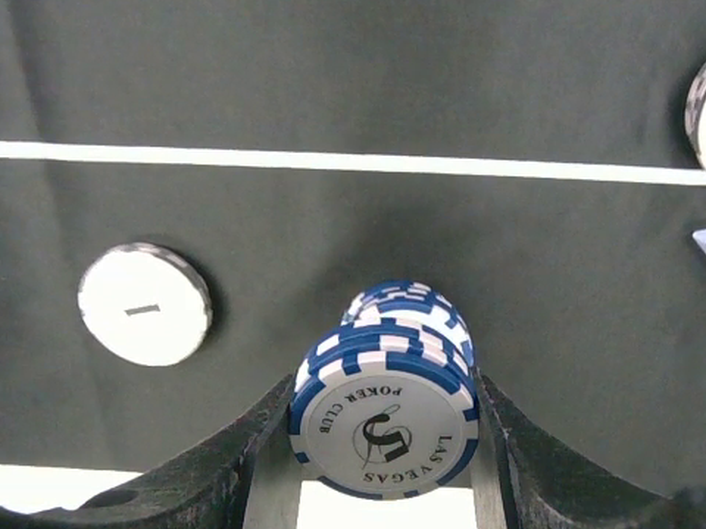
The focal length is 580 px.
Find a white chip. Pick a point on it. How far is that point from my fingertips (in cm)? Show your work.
Where the fingertips would meet: pixel (389, 389), depth ≈ 14.9 cm
White chip: pixel (146, 309), depth ≈ 18.1 cm
Ahead = object depth - fingertip depth = 18.1 - 14.9 = 3.2 cm
Right of the fingertips ≈ -7.8 cm
Down from the fingertips ≈ -2.1 cm
Distance = √(ahead² + right² + down²) = √(3.2² + (-7.8)² + (-2.1)²) = 8.7 cm
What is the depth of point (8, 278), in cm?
18.9
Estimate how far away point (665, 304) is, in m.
0.188
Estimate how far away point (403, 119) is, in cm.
16.5
